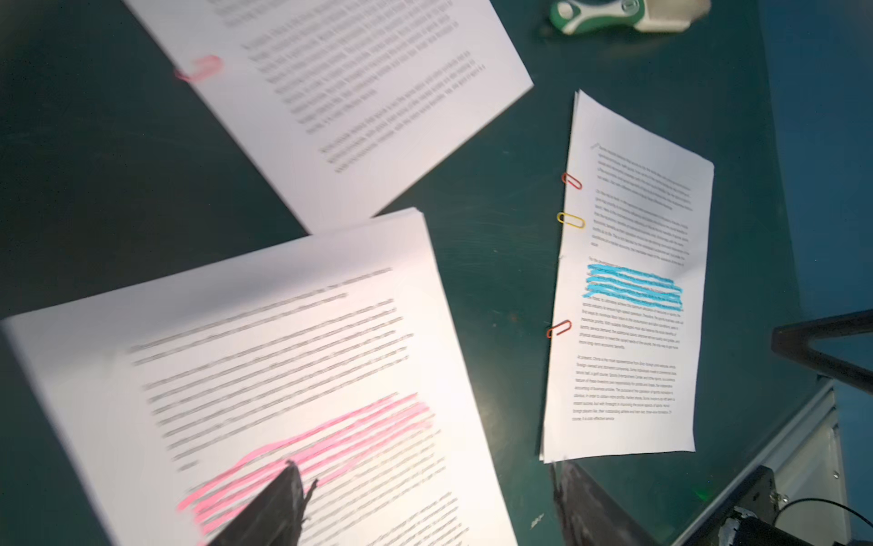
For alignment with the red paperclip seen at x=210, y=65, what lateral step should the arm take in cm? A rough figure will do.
left: 12
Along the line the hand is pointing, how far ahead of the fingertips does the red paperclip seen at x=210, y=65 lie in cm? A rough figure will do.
14
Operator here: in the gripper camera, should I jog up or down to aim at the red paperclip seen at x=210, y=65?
up
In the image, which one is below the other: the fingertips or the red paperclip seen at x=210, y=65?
the fingertips
